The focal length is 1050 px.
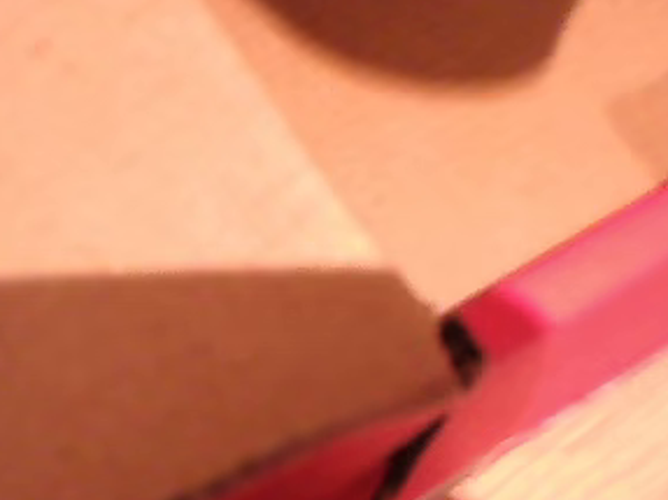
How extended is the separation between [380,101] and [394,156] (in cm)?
1.3

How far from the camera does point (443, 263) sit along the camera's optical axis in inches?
8.08

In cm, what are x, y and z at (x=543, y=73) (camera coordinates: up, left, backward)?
(3.7, -4.4, -22.5)

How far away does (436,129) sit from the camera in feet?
0.713

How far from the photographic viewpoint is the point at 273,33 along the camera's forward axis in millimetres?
221

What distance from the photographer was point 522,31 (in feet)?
0.752

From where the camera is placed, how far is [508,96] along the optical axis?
0.222 m

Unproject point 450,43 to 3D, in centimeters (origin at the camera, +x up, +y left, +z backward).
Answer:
(4.3, -2.4, -22.6)

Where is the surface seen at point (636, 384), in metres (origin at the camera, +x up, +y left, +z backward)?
(-0.026, -0.059, -0.204)

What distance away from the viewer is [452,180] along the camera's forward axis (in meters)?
0.213

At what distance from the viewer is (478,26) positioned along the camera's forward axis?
228 mm

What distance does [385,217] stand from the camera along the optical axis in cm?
20.8

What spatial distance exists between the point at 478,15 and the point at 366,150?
0.041 meters

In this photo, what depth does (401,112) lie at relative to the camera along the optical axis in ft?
0.715

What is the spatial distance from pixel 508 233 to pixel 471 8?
2.05 inches
